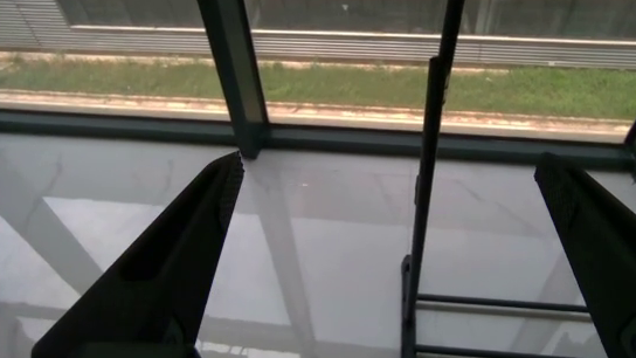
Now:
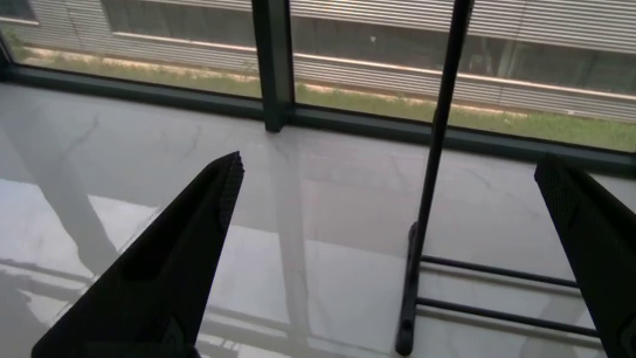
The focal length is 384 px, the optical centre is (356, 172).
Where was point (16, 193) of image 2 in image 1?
out of view
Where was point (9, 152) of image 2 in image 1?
out of view
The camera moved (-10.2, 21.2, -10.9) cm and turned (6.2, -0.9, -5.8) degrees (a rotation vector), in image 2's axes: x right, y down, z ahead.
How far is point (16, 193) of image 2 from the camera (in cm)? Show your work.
In image 1: out of view, so can't triangulate
Depth by eye ≈ 101.4 cm
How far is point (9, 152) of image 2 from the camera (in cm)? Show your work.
In image 1: out of view, so can't triangulate
Depth by eye ≈ 114.5 cm
